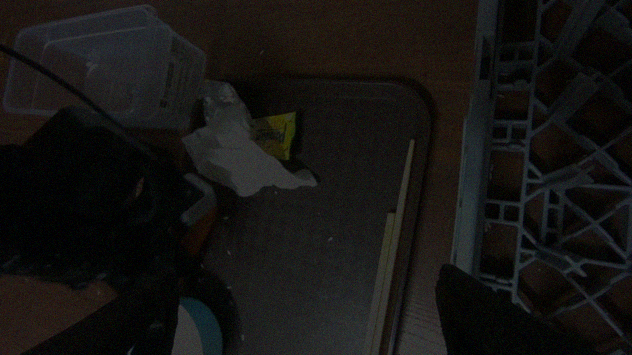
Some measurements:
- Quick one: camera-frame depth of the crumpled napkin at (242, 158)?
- roughly 14.0 inches
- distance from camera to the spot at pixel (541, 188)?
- roughly 9.7 inches
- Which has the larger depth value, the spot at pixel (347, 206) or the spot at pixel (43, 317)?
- the spot at pixel (43, 317)
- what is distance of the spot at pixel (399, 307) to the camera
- roughly 11.5 inches
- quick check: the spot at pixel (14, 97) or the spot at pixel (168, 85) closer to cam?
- the spot at pixel (168, 85)
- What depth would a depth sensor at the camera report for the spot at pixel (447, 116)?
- roughly 11.7 inches
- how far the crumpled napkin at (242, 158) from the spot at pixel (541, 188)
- roughly 11.0 inches
